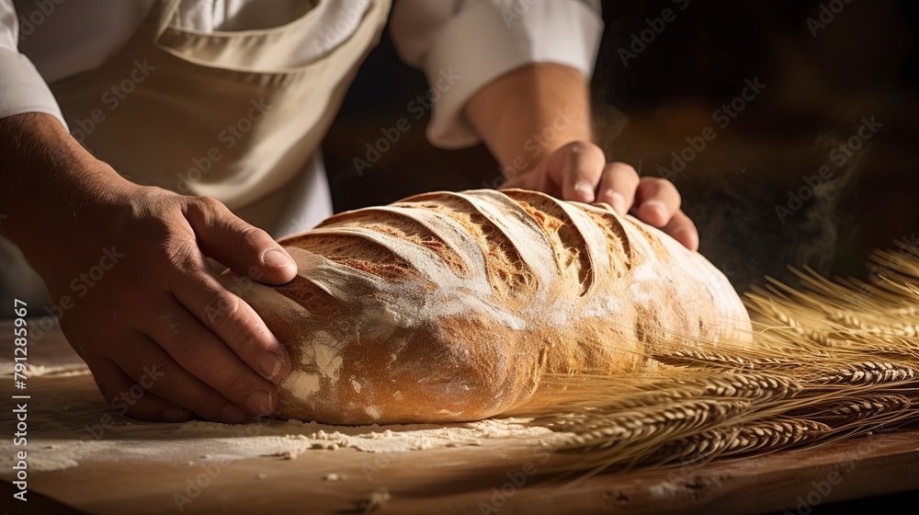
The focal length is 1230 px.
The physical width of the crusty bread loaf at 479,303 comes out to 15.5 cm.
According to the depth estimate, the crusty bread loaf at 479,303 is 84.3 cm from the camera.
